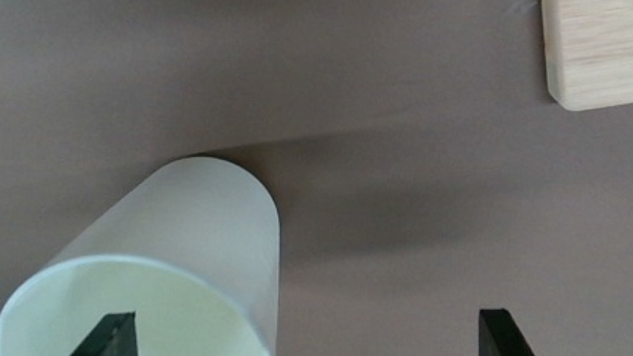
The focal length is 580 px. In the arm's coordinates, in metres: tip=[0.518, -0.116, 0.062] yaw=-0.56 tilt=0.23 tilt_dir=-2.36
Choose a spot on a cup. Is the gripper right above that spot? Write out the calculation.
Cup: pixel (184, 255)
Spot straight below the gripper: (325, 204)
Gap right in the image ~ -0.032 m
Gap up in the image ~ 0.024 m, after correcting for the viewing angle (in raw pixels, the point is below the landing spot)
Image right, in the arm's axes = (cos(yaw), sin(yaw)) = (cos(-0.56), sin(-0.56)) = (0.847, -0.531)
Image up, in the arm's axes = (-sin(yaw), cos(yaw)) = (0.531, 0.847)
Move = gap right * image right + gap up * image up = -0.032 * (0.847, -0.531) + 0.024 * (0.531, 0.847) = (-0.014, 0.037) m
Goal = tip + move = (0.518, -0.116) + (-0.014, 0.037) = (0.504, -0.079) m
Distance to move = sqrt((-0.014)**2 + 0.037**2) = 0.040 m
Lined up (within 0.02 m)? 0.040 >= 0.02, so no
